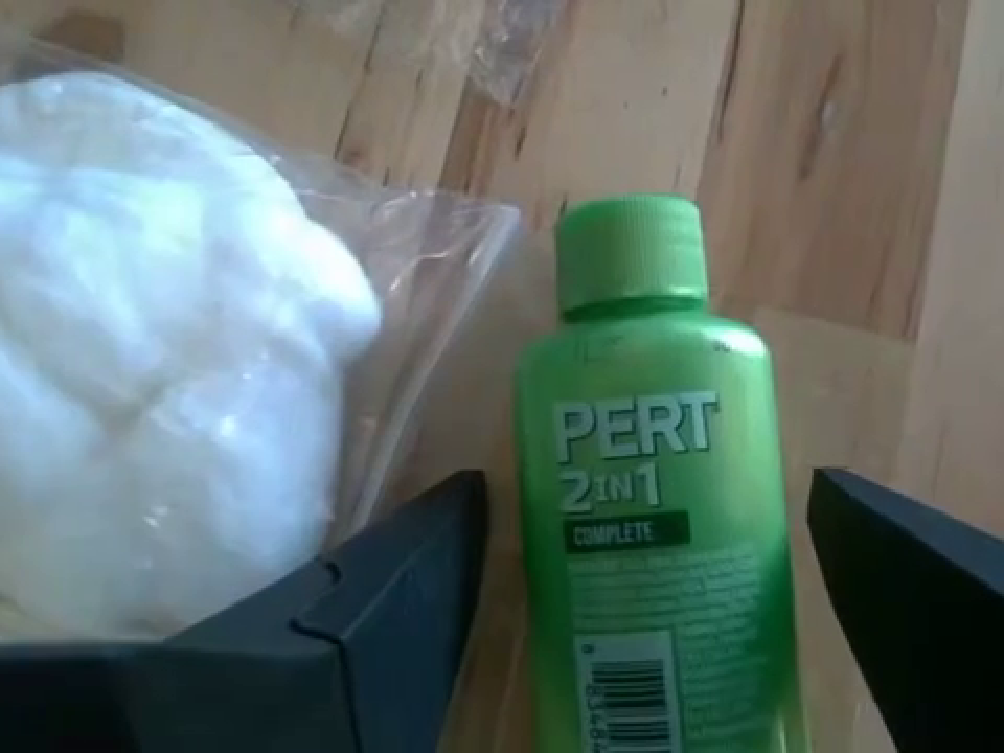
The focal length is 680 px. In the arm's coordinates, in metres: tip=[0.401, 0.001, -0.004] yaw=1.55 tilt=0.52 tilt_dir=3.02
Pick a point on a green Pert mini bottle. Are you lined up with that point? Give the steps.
Green Pert mini bottle: at (645, 521)
Spot straight below the gripper: (660, 489)
Error right in the image ≈ -0.006 m
Error up in the image ≈ -0.004 m
Image right, in the arm's axes = (cos(yaw), sin(yaw)) = (cos(1.55), sin(1.55)) = (0.021, 1.000)
Image up, in the arm's axes = (-sin(yaw), cos(yaw)) = (-1.000, 0.021)
Move = error right × image right + error up × image up = -0.006 × (0.021, 1.000) + (-0.004) × (-1.000, 0.021) = (0.004, -0.006) m
New position = tip + move = (0.401, 0.001) + (0.004, -0.006) = (0.405, -0.005) m
Length of the move = √(0.004² + (-0.006)²) = 0.007 m
Lined up (within 0.02 m)? 0.007 < 0.02, so yes
